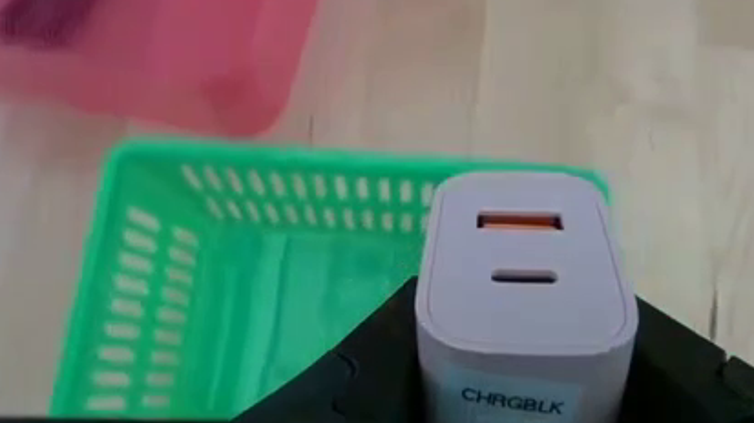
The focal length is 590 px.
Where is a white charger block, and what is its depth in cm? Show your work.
Location: (528, 329)
Opposite edges: (418, 349), (632, 349)
Size in the image = 632 - 418 = 214 px
True size: about 2.5 cm
Distance = focal length * true size / size in the image = 590 * 2.5 / 214 = 6.9 cm
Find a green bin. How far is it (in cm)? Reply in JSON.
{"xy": [216, 290], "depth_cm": 22.0}
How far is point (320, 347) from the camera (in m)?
0.217
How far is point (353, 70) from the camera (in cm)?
25.0
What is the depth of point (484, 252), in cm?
8.0
